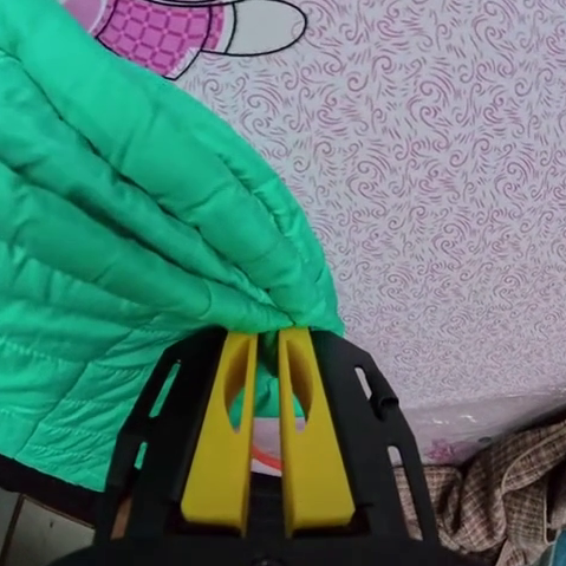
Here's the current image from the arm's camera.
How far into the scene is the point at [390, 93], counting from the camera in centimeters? 8.8 cm
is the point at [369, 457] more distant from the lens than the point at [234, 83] no
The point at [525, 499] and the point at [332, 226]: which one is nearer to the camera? the point at [332, 226]
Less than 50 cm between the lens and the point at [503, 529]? yes
